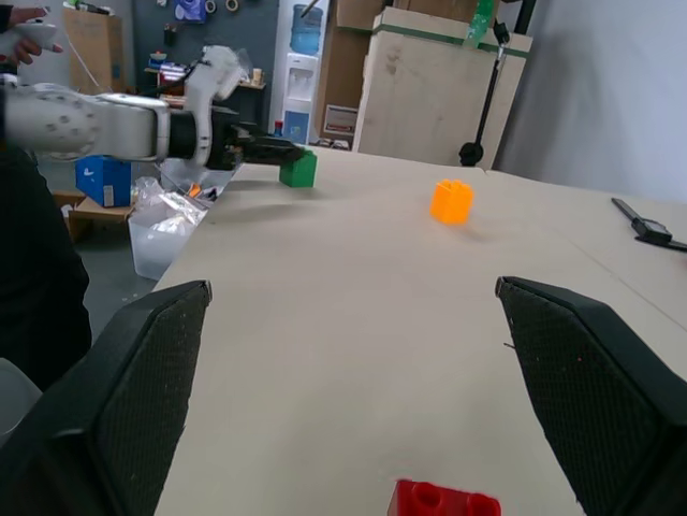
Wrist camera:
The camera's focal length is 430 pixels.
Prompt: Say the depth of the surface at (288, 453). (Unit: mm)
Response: 177

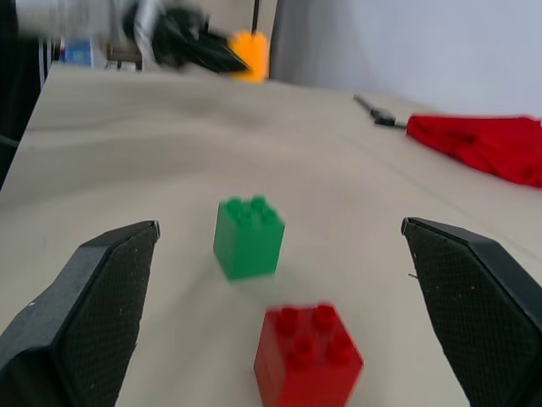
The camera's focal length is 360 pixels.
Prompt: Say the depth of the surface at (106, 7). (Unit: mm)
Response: 364

